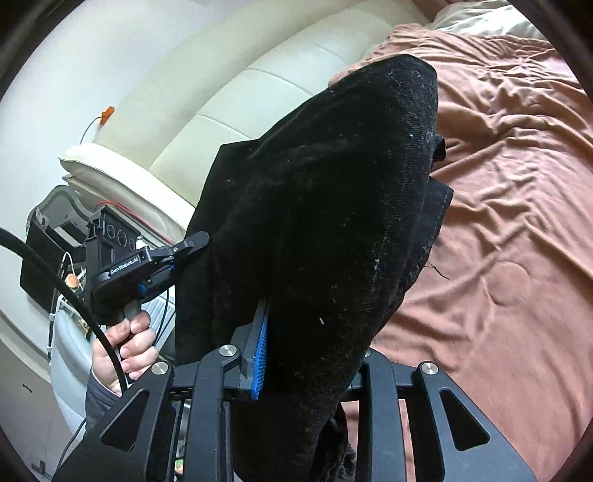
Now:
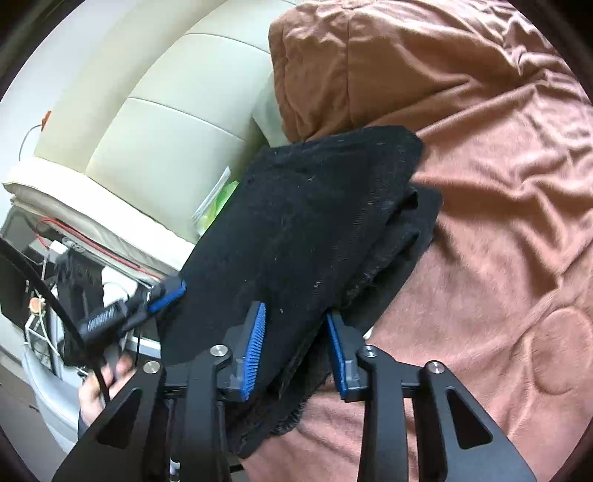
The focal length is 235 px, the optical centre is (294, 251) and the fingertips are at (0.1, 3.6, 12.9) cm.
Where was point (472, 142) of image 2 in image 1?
[455, 182]
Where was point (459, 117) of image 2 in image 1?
[448, 168]
